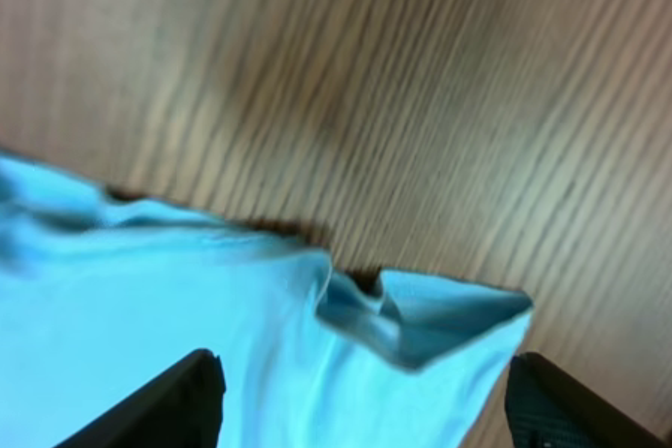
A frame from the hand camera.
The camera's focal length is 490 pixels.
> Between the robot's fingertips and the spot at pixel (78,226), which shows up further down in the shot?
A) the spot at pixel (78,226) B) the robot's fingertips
B)
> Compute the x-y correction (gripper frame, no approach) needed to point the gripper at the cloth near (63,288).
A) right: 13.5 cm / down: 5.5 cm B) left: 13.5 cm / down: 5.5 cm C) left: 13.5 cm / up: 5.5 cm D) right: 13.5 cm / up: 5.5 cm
B)
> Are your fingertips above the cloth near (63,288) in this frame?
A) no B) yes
A)
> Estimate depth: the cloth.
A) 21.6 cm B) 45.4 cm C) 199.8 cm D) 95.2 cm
A)
